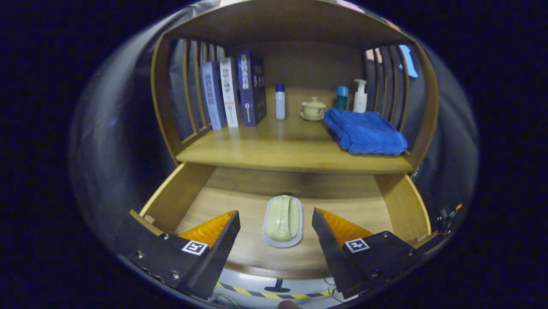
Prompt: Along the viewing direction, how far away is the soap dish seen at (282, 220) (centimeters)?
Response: 23.3 centimeters

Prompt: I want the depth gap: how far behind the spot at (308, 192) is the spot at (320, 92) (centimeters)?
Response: 10.5 centimeters

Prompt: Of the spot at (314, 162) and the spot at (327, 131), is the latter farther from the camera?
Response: yes

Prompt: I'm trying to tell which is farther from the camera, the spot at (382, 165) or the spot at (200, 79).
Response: the spot at (200, 79)

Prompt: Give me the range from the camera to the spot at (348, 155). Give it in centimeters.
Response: 25.2 centimeters

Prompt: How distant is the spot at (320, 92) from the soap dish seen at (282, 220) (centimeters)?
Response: 48.0 centimeters

